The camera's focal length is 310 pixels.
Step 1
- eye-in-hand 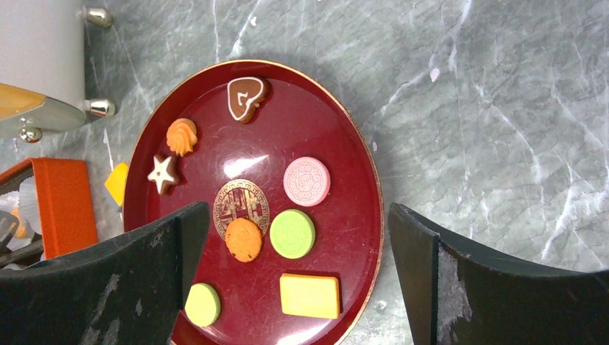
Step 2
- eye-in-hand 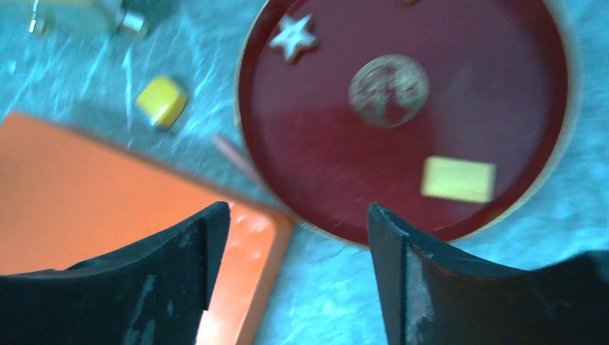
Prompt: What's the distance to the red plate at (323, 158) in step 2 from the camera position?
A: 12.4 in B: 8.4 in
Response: A

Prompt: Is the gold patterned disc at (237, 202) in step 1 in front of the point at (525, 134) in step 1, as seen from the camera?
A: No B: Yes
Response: A

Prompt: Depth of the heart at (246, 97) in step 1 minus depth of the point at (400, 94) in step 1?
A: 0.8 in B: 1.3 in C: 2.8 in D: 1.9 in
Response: D

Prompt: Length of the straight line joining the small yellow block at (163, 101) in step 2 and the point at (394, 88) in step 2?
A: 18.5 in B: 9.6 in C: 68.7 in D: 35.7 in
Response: B

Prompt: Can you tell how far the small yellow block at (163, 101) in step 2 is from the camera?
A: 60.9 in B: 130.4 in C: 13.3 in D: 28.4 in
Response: C

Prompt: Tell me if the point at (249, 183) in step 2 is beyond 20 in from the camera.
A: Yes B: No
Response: B

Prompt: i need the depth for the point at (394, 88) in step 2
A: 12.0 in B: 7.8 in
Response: A

